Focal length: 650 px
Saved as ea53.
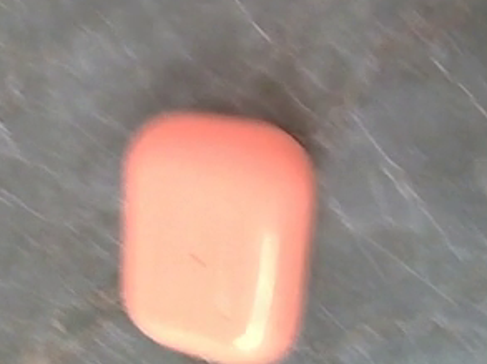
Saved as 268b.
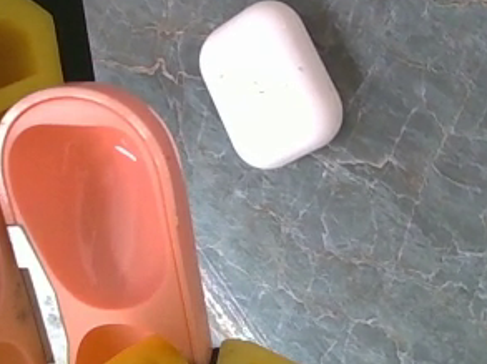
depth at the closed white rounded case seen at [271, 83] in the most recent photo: 24 centimeters
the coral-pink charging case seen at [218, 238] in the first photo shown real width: 5 centimeters
